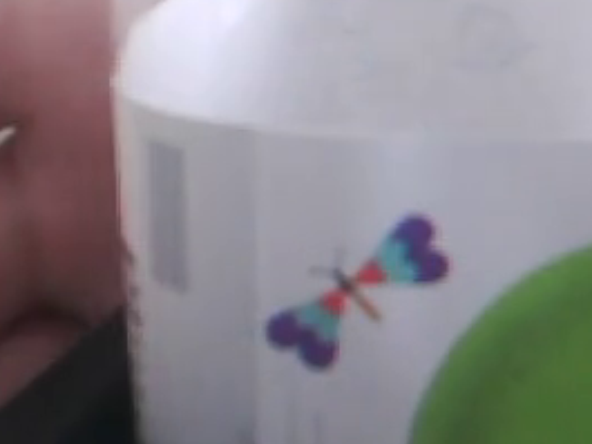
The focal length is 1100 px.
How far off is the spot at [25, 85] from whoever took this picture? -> Close to 12.4 cm.
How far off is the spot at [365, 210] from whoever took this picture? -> Close to 7.8 cm.
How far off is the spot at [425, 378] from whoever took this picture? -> Close to 8.2 cm.
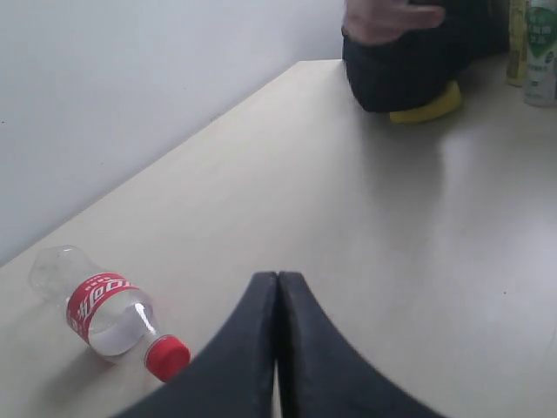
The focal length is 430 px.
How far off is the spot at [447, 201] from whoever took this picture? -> Close to 46.5 cm.
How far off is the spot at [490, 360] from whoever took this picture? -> Close to 30.7 cm.
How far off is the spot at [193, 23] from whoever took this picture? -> Close to 77.8 cm.
